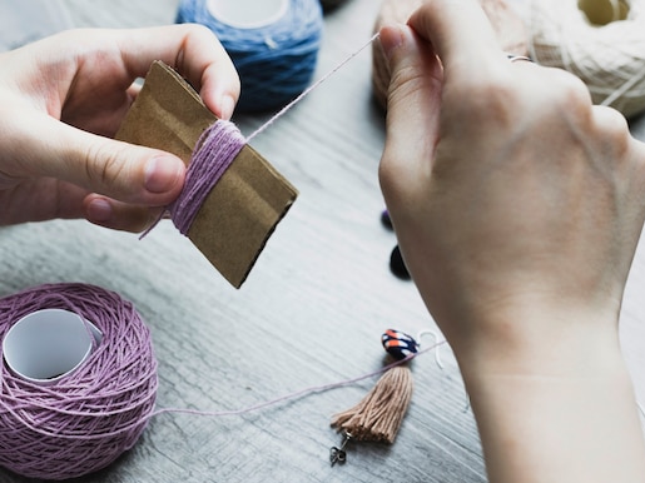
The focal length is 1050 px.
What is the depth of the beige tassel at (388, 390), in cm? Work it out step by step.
Edge pixels: (412, 337), (353, 440)
Physical size ≈ 4.7 cm
Size in the image = √((412 - 353)² + (440 - 337)²) = 119 px
Distance from the camera = focal length × physical size / size in the image = 1050 × 4.7 / 119 = 41.5 cm
